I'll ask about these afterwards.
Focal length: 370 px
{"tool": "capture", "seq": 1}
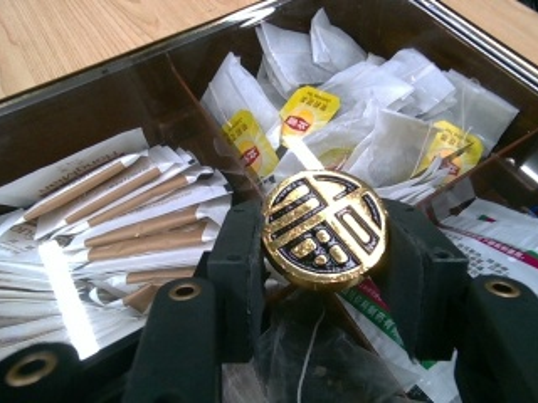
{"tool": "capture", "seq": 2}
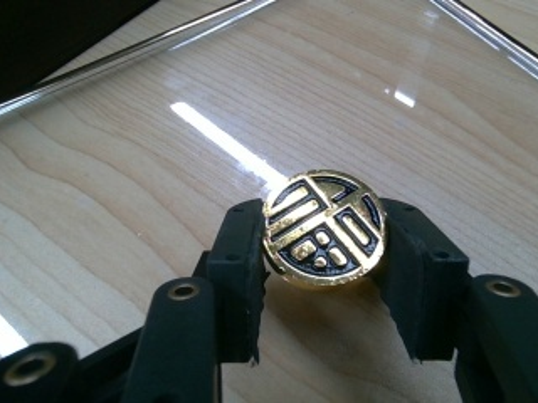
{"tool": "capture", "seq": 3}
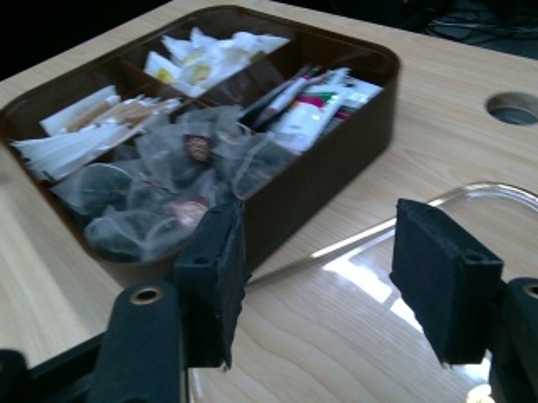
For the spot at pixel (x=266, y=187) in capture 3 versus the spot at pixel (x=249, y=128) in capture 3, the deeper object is the spot at pixel (x=249, y=128) in capture 3.
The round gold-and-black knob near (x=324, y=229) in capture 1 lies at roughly four inches from the camera.
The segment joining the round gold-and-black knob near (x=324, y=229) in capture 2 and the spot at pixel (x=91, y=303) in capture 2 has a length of three inches.
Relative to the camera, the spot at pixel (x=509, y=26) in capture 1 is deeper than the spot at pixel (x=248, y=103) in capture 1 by four inches.
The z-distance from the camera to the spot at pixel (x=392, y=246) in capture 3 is nine inches.
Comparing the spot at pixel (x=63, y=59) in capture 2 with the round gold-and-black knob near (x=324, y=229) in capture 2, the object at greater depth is the spot at pixel (x=63, y=59) in capture 2.
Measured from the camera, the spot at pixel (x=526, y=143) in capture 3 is eleven inches away.
